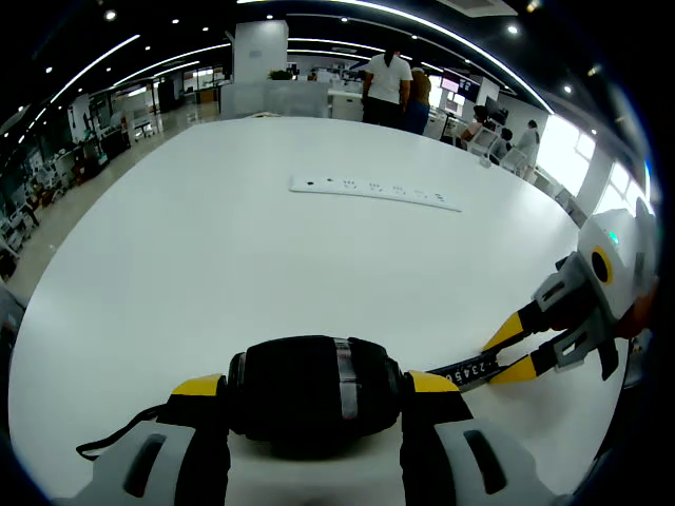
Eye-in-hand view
As the crow flies, the surface at [391, 347] to the black tape measure case at pixel [314, 390] is 0.121 m.
The surface at [440, 276] and the surface at [374, 277] sit about 0.081 m from each other.
The additional distance from the camera to the surface at [336, 176], beyond the black tape measure case at pixel [314, 390], is 0.290 m.
Between the surface at [336, 176] and the surface at [468, 405], the distance is 0.364 m.
Of the surface at [440, 276] and the surface at [391, 347], the one nearer the lens is the surface at [391, 347].
Comparing how far the surface at [468, 405] and the surface at [425, 319] are from the camera, the farther is the surface at [425, 319].
